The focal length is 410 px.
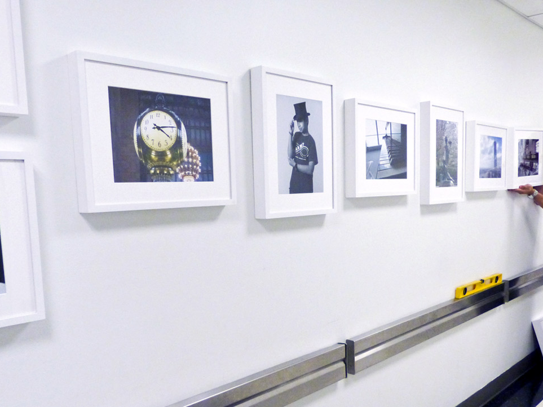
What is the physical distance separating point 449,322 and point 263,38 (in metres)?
1.69

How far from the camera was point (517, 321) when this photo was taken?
2887mm

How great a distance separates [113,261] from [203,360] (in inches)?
16.6

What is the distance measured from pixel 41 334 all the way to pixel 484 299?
2.34 meters

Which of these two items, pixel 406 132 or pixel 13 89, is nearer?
pixel 13 89

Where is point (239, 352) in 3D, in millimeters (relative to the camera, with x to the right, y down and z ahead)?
(-105, 484, 1326)

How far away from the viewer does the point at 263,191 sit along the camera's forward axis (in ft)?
4.36

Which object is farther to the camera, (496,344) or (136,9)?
(496,344)

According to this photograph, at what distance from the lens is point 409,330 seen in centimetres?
190

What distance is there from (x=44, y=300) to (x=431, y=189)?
67.8 inches

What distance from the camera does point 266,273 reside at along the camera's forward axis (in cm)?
140

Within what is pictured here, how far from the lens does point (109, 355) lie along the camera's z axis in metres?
1.05

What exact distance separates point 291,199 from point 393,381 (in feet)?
3.53

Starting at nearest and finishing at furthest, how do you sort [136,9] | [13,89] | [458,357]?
1. [13,89]
2. [136,9]
3. [458,357]

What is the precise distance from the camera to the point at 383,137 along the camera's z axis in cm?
178

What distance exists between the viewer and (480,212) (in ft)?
8.08

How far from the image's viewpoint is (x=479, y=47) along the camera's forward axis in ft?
7.84

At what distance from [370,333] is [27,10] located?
1593mm

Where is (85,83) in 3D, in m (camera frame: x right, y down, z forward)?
(-0.45, -0.29, 0.98)

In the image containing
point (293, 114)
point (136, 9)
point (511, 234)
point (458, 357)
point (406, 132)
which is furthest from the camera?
point (511, 234)

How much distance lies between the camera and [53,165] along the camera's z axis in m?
0.97

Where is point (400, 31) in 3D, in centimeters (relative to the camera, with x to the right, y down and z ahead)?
(59, -79, 188)

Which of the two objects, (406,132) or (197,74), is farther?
(406,132)
